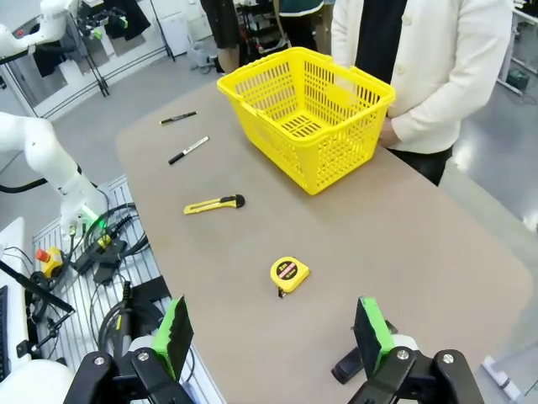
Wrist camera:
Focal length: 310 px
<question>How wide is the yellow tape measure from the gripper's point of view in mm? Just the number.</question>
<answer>61</answer>
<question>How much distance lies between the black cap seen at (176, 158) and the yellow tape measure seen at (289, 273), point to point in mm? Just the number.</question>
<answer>492</answer>
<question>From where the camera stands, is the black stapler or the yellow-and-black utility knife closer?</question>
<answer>black stapler</answer>
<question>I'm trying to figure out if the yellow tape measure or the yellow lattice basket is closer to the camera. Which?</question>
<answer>yellow tape measure</answer>
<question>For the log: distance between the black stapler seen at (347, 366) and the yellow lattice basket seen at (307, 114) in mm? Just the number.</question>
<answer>655</answer>
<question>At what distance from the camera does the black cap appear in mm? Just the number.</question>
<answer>826</answer>
